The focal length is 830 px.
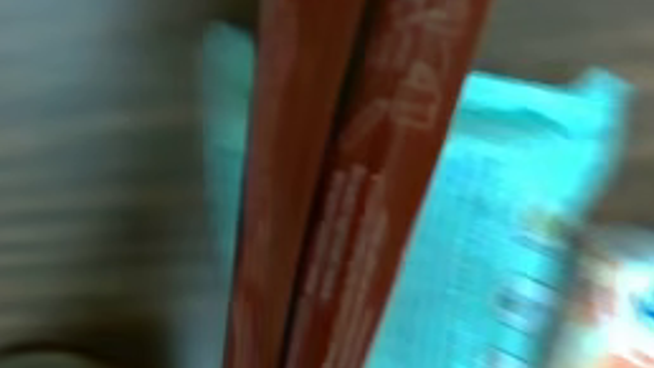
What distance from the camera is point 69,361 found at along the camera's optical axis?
192 millimetres

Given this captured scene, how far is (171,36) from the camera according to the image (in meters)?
0.178

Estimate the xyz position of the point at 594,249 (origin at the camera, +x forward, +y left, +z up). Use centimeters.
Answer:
(19.0, -6.0, -1.5)

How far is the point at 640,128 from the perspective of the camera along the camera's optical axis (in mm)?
200

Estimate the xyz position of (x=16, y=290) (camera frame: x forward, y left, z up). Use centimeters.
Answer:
(19.0, 7.4, -2.5)

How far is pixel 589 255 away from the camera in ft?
0.622

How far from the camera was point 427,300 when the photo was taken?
17.9cm

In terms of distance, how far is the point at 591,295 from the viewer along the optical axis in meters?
0.183

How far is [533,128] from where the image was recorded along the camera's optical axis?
171mm

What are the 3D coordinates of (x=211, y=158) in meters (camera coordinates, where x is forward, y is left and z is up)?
(0.186, 0.026, 0.005)

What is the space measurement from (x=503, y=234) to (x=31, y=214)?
0.345 ft

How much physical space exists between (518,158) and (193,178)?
0.234ft

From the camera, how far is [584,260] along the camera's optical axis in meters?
0.190

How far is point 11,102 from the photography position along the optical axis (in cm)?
17.7
